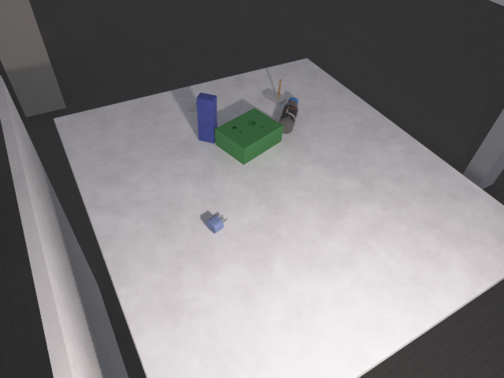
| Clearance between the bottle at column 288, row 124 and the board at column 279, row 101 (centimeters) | 2 |
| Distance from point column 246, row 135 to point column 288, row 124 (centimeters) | 14 |
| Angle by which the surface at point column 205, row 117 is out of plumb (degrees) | 0 |
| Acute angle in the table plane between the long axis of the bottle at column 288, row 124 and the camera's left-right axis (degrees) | 76 |
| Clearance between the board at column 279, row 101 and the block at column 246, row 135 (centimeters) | 13 |
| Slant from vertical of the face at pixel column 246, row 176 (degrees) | 90 |
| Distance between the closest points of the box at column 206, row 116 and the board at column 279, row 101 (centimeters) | 25 |
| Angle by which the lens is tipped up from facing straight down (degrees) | 44 |
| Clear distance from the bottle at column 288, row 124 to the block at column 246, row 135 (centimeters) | 2 |
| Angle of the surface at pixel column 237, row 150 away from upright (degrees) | 1 |
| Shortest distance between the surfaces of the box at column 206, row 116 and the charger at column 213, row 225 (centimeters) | 26 |
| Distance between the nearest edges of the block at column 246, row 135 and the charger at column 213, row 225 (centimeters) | 19 |
